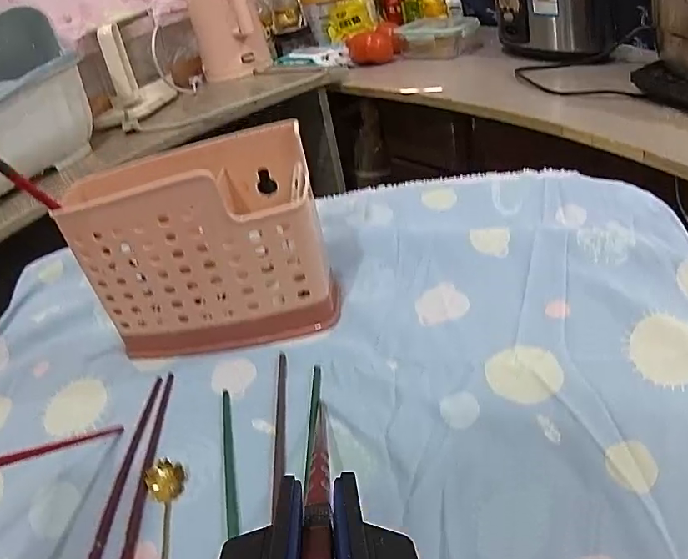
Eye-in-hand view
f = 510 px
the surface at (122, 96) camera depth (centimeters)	88.9
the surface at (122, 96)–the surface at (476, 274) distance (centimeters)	79.6
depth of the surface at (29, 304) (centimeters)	51.4
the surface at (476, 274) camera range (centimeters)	40.4
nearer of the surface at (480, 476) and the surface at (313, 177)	surface at (480, 476)
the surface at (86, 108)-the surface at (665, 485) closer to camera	surface at (665, 485)
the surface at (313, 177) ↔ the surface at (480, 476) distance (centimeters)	90.1
